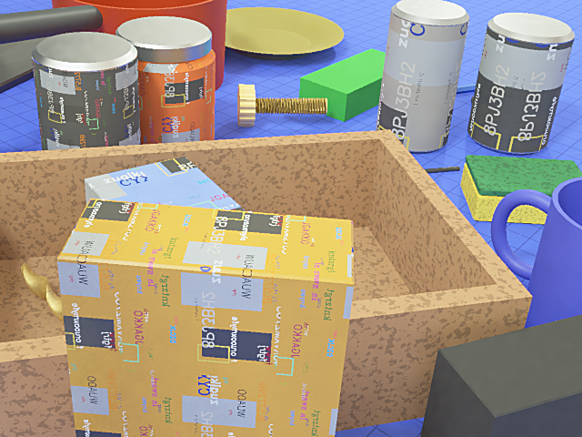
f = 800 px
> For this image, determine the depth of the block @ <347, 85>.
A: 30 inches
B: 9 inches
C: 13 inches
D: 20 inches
A
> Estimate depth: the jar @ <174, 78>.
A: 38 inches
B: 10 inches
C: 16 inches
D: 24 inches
D
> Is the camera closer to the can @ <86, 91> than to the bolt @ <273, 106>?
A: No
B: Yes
B
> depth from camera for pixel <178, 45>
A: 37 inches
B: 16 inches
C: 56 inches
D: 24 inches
D
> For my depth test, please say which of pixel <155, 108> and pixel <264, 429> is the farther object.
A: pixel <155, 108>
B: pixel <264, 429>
A
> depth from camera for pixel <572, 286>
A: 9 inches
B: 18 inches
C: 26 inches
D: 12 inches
B
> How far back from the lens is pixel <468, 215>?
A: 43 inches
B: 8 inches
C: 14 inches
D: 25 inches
D
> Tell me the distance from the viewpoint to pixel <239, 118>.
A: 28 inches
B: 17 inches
A
